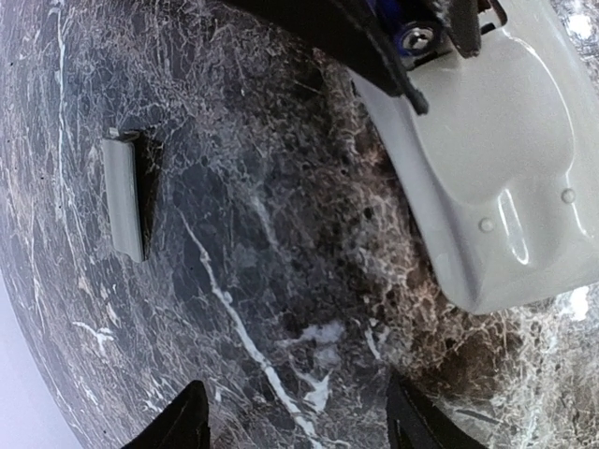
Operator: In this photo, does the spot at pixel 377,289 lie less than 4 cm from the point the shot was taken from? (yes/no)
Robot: no
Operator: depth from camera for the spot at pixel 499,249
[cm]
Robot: 5.5 cm
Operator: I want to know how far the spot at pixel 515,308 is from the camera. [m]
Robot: 0.072 m
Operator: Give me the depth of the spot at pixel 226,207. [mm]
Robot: 108 mm
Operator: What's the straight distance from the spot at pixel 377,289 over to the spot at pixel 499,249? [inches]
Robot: 1.6 in
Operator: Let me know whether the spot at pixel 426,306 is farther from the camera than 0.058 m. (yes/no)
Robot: yes
